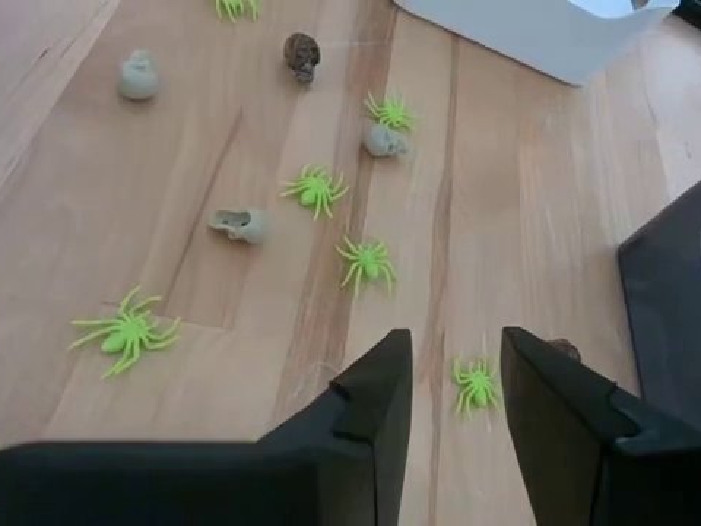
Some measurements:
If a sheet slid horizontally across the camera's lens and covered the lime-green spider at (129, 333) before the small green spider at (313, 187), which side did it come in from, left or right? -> Left.
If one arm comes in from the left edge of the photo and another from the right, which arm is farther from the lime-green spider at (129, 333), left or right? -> Right.
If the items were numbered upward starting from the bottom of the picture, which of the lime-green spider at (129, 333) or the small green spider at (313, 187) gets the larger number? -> The small green spider.
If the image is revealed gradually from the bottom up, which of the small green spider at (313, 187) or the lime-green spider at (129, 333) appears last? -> The small green spider.
